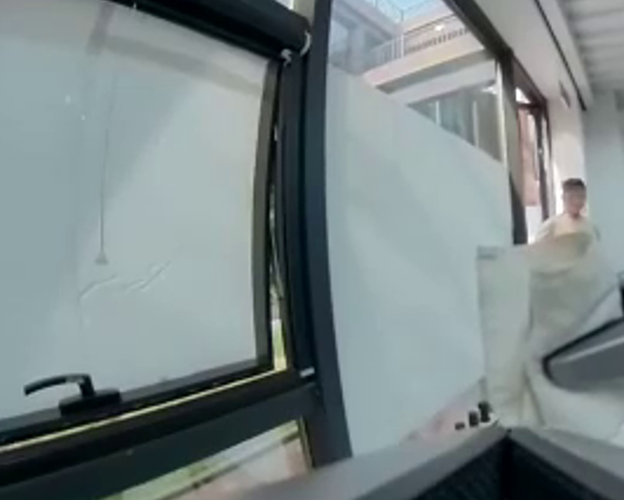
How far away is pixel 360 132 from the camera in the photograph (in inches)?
34.54

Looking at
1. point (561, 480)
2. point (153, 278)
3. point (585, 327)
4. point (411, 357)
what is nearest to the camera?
point (561, 480)

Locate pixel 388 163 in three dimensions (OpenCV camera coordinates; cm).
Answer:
(19.1, -23.4, 93.1)

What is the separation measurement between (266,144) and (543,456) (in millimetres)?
756

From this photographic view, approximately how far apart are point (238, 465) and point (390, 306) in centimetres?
49.8

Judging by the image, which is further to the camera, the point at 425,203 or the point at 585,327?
the point at 425,203

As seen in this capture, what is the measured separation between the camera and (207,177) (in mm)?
702

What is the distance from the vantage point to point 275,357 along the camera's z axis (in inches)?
29.13

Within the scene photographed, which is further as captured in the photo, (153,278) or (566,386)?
(153,278)

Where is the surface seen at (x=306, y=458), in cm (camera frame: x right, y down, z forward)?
(-4.3, 45.4, 75.6)

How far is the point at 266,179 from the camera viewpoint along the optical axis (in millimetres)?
758

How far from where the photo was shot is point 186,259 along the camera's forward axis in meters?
0.68

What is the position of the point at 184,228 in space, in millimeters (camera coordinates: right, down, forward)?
(-228, -36, 678)

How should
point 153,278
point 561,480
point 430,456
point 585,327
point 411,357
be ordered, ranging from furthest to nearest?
1. point 411,357
2. point 153,278
3. point 585,327
4. point 430,456
5. point 561,480

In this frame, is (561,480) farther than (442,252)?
No

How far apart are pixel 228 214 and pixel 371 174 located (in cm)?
36.7

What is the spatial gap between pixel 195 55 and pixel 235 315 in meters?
0.49

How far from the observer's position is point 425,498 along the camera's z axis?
6.4 cm

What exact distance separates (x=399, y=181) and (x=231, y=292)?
1.707ft

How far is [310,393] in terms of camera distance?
0.69 m

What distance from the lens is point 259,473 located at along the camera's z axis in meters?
0.69

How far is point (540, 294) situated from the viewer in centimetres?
16.4

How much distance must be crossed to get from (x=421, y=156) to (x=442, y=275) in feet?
1.22
